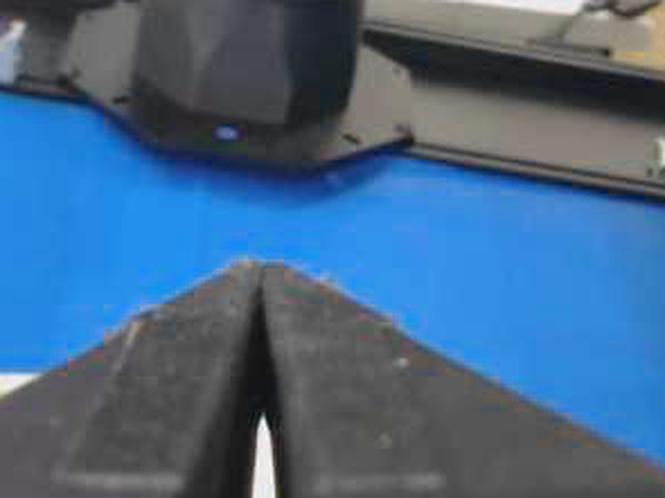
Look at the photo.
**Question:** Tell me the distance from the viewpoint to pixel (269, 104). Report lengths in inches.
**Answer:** Looks like 27.2 inches.

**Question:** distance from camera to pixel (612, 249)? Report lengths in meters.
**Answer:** That's 0.705 meters.

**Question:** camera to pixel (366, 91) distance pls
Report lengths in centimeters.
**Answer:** About 75.8 centimeters from the camera.

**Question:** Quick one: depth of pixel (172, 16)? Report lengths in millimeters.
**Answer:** Maybe 685 millimeters.

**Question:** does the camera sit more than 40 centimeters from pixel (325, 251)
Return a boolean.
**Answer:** true

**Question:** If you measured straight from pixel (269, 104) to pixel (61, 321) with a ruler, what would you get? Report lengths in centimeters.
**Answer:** Just about 16.9 centimeters.

